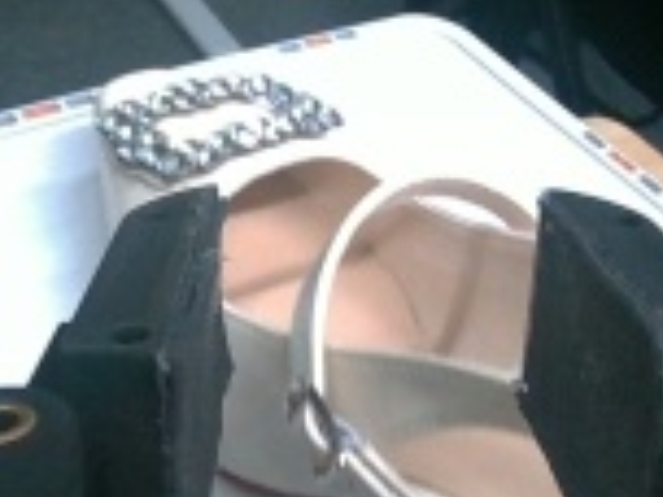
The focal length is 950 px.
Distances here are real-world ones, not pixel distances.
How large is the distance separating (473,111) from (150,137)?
0.15m

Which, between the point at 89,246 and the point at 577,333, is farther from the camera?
the point at 89,246

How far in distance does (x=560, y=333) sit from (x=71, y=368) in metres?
0.05

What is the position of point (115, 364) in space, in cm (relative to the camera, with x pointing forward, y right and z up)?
(7.4, -1.7, -0.9)

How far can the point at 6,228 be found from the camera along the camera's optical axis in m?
0.25

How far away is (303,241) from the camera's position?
240 mm

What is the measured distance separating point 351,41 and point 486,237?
162mm

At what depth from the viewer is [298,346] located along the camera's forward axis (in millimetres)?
169

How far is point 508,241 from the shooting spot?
21.8 cm

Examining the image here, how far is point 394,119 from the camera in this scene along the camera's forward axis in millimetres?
333

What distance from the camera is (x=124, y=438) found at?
0.246 feet

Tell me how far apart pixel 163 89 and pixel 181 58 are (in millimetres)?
1407

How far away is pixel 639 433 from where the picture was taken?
81 mm

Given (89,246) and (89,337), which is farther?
(89,246)

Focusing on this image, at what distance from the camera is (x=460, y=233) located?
0.22 meters

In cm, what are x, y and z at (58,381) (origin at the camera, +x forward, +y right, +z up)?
(7.5, -2.2, -1.1)

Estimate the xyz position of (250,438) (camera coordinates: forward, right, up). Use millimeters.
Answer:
(195, -17, -39)

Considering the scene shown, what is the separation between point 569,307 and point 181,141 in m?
0.15

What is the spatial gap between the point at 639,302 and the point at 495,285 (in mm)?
139

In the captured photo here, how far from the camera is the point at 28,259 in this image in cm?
24.1
